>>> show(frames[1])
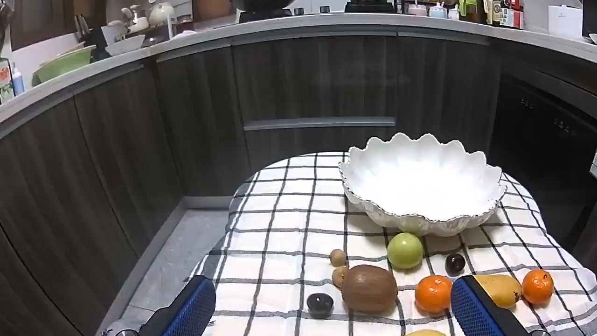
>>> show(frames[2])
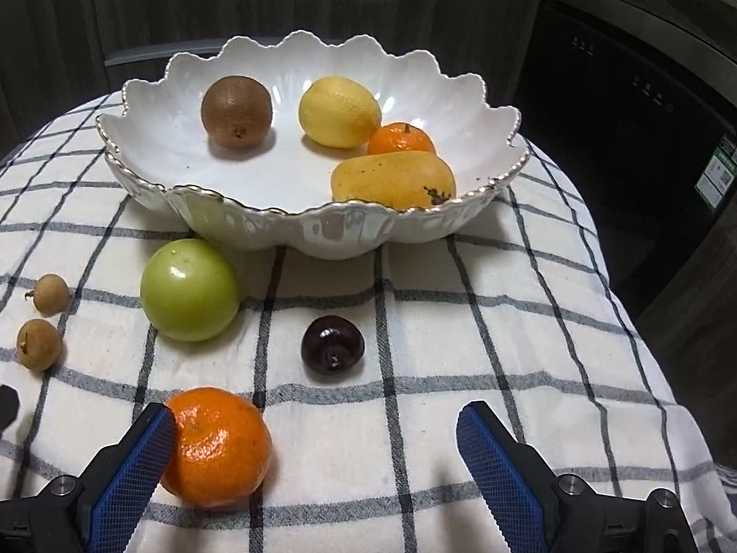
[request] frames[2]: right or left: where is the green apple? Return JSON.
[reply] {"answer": "left"}
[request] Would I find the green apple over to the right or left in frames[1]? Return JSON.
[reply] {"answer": "right"}
